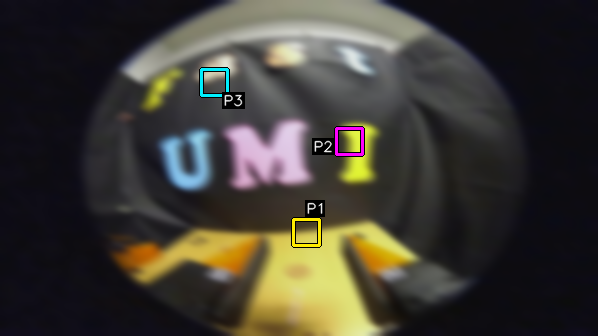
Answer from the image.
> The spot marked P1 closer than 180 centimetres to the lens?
yes
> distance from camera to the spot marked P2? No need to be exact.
65 centimetres
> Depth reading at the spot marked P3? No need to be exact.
53 centimetres
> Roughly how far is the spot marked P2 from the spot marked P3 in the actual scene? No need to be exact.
76 centimetres
